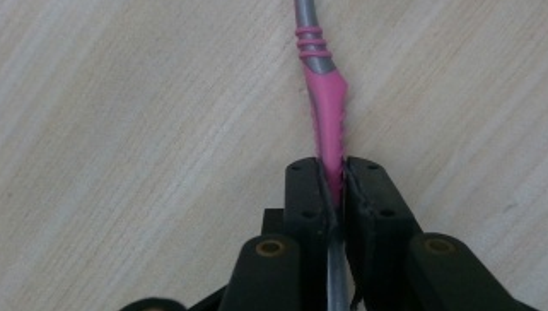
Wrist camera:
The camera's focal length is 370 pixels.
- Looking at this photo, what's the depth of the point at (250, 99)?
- 4.5 inches
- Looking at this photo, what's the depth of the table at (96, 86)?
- 4.8 inches
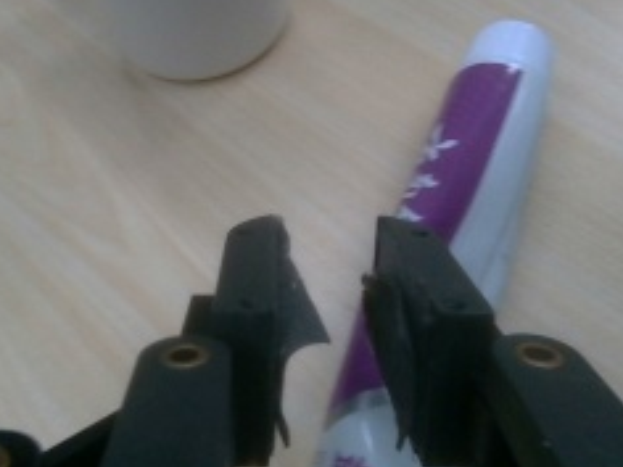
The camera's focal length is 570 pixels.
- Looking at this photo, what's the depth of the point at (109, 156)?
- 7.9 inches
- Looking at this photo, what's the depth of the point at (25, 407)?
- 6.2 inches
